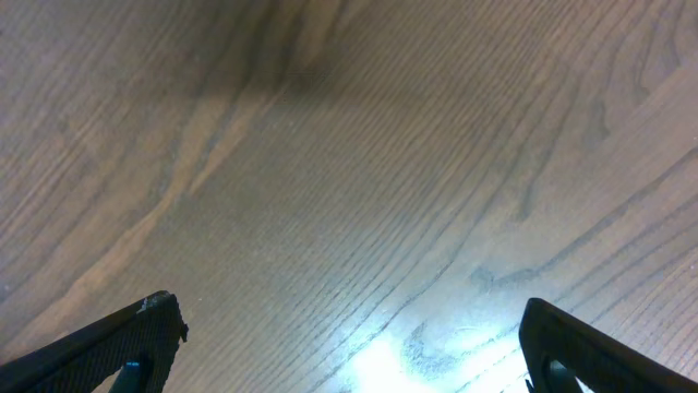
Query: What's the distance from my viewpoint to the point at 676,305 in cm? Return JSON.
Result: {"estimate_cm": 24.3}
Query: For this image, is the point at 600,25 less than 40cm away from the camera? Return JSON.
Result: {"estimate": true}
Query: Distance of the point at 598,33 from the lens in cm? Return JSON.
Result: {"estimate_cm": 23.4}
Query: How long would a straight line from the point at 488,25 to the point at 676,305 be in cm? Return JSON.
Result: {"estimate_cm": 23.2}
Query: How far back from the lens is the point at 208,240 in cm? Return JSON.
Result: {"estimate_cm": 25.0}
Query: What's the depth to the point at 307,227 in cm? Return JSON.
Result: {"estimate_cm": 24.7}
Query: Judging from the image, how far is the point at 600,25 from the point at 307,227 in cm? Return JSON.
Result: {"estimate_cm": 23.9}
